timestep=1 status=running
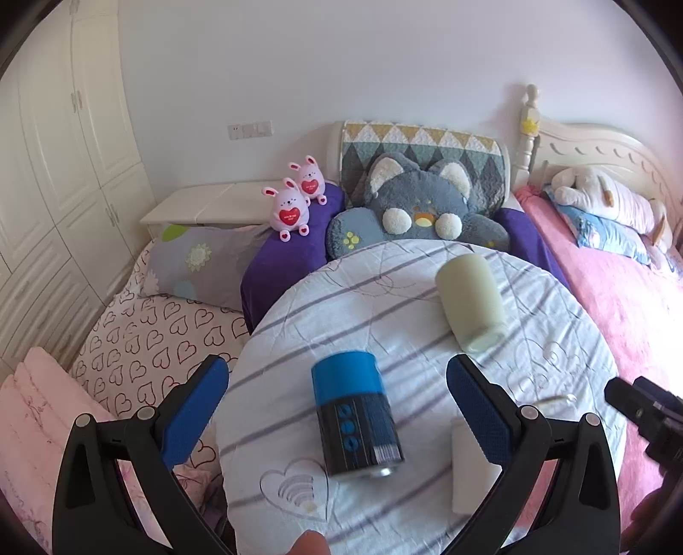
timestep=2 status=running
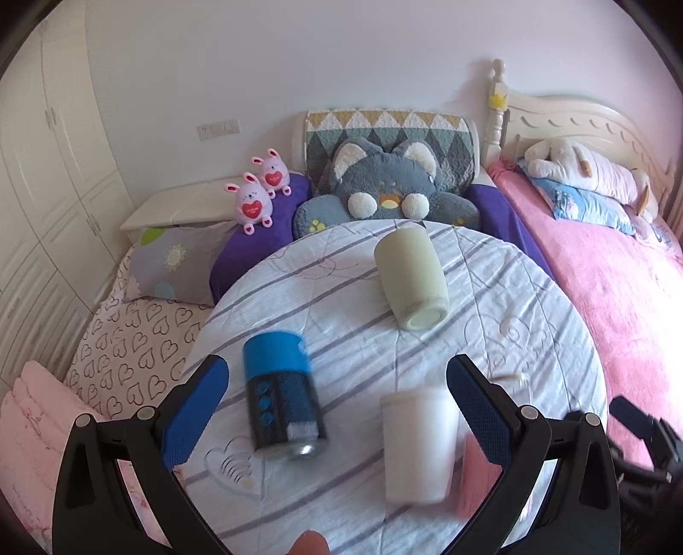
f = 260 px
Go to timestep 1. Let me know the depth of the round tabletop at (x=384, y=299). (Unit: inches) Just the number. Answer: 14.1
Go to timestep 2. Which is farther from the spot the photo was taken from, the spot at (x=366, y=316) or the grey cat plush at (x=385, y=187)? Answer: grey cat plush at (x=385, y=187)
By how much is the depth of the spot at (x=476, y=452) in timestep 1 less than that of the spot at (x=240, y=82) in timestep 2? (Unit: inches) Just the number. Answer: 30.0
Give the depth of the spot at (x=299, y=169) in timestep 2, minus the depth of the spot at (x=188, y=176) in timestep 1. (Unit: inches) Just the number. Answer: -16.5
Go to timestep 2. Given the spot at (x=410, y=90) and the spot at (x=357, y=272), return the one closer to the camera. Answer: spot at (x=357, y=272)
